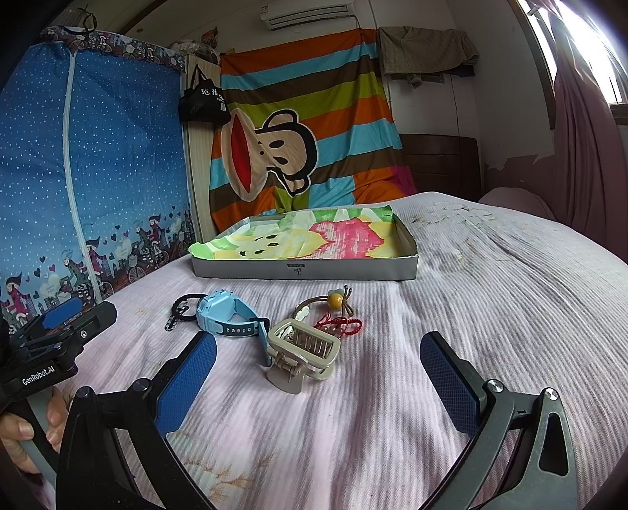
Estimate how far from the lens the spot at (449,157) is. (in metres) Leave out the unit. -> 1.42
Depth check: which is nearer the camera, the spot at (517,274) or the spot at (212,191)? -> spot at (517,274)
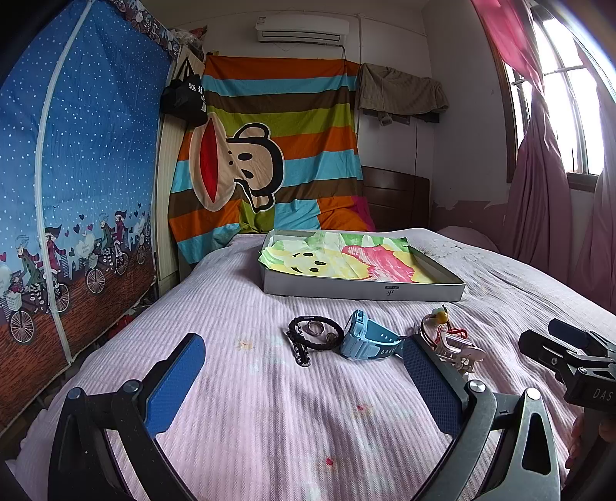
Estimate how far from the lens the spot at (397,200) is. (in metres) Leave out the unit. -> 1.72
Depth check: which is nearer the camera, the spot at (305,167) or the spot at (115,157)? -> spot at (115,157)
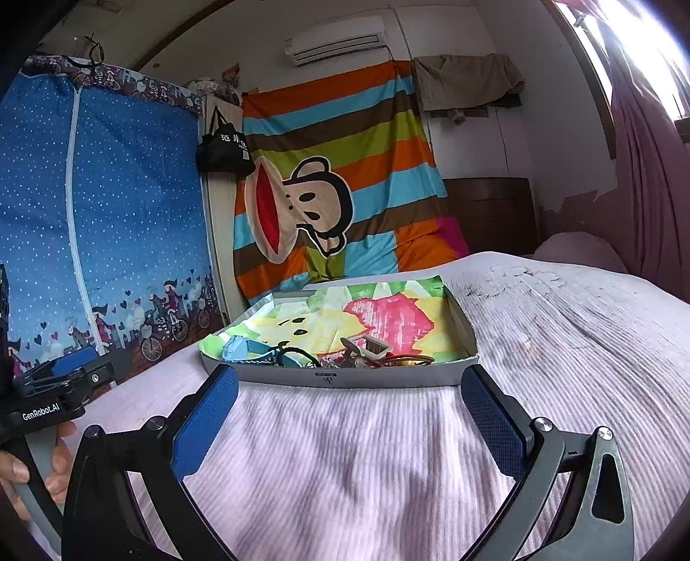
Estimate how far from the lens the spot at (317,307) is. (in metres) Leave out the unit. -> 0.49
Depth check: which is nearer the camera, the spot at (394,243) or the spot at (369,428)? -> spot at (369,428)
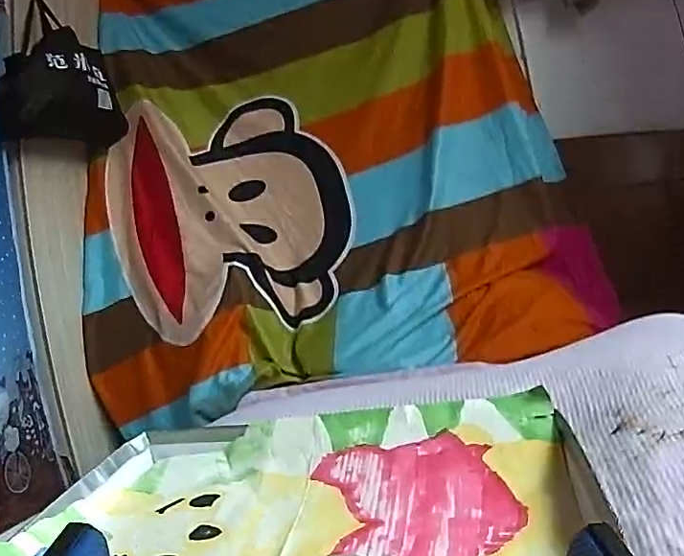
Estimate how far from the lens the spot at (404,40) is. (in metres) Leave out the unit. -> 1.61
Depth check: which is nearer the camera, the spot at (123,403) or the spot at (24,100)? -> spot at (24,100)
